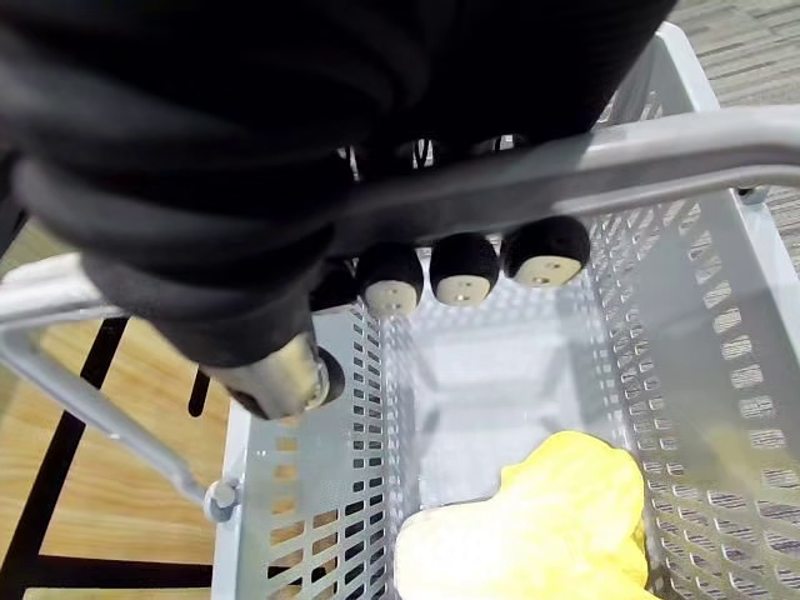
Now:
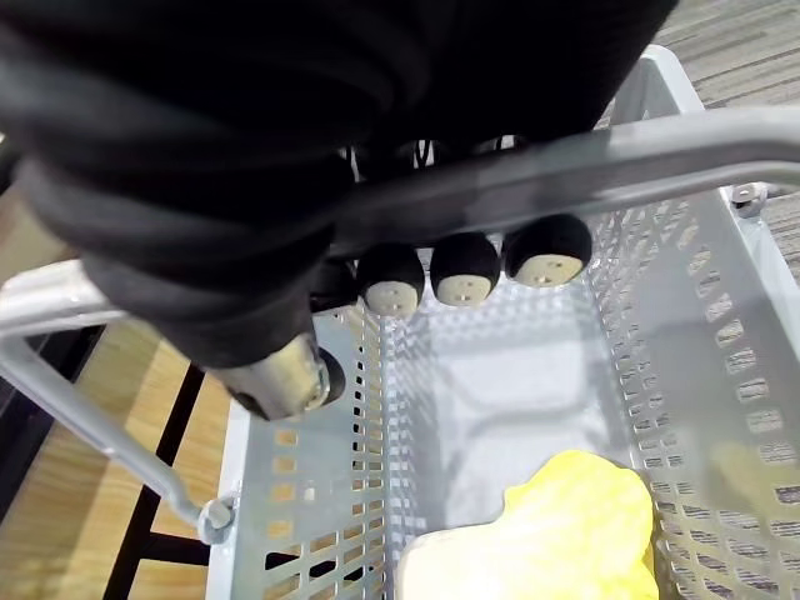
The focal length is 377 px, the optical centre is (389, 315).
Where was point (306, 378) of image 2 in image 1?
on the gripper
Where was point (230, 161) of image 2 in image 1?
on the gripper
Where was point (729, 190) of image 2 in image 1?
hidden
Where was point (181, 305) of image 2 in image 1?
on the gripper
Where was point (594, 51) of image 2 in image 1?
on the gripper
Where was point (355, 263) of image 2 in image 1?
on the gripper
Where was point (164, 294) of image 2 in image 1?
on the gripper
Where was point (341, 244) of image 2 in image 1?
on the gripper
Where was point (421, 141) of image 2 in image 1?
on the gripper
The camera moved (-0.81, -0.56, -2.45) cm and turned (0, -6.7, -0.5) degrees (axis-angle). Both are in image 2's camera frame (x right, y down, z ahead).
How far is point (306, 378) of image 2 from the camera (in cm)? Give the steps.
In image 1: it moves with the camera, so can't triangulate
Depth by eye: about 8.7 cm
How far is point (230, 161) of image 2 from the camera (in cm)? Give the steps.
In image 1: it moves with the camera, so can't triangulate
Depth by eye: about 4.5 cm
